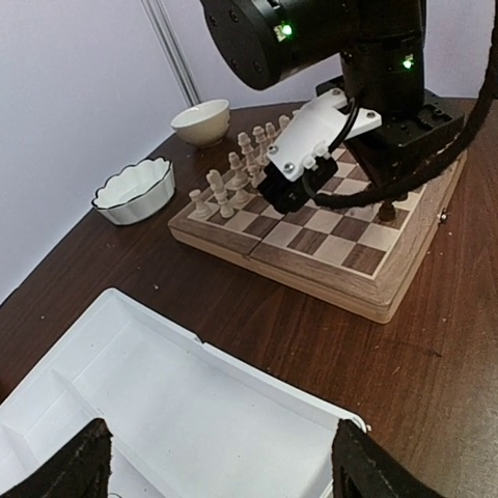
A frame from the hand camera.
A grasp on the white bowl at (201, 125) requires a jaw opening of about 3.8 in.
The board appears at a camera distance of 11.2 in.
Comparing the white tray and the white bowl at (201, 125), the more distant object is the white bowl.
